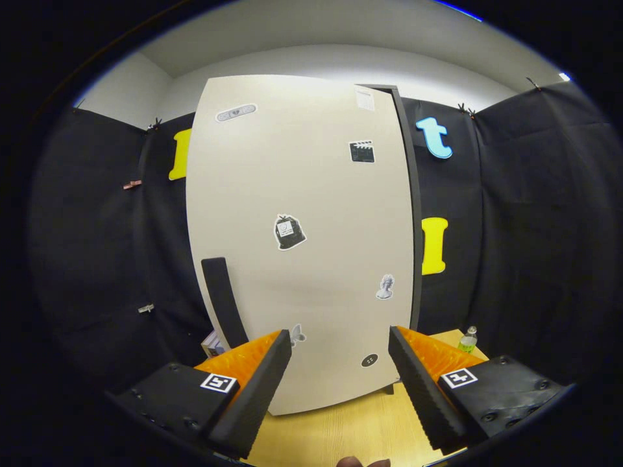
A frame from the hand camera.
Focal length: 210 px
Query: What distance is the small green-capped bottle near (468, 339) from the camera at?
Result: 46.2 centimeters.
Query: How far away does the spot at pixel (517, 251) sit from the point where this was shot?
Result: 61.6 centimeters.
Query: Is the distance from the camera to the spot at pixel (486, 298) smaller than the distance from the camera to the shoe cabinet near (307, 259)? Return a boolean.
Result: False
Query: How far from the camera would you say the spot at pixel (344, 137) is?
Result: 31.1 centimeters.
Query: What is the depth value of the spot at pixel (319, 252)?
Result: 31.1 centimeters.
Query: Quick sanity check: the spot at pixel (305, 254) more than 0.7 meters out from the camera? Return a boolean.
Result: False
